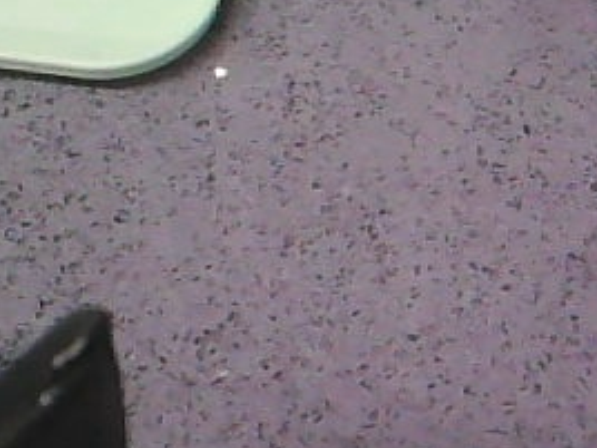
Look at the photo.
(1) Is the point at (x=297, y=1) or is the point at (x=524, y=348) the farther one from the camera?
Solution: The point at (x=297, y=1)
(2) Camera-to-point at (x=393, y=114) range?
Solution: 0.322 meters
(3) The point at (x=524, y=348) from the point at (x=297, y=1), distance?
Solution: 0.130 meters
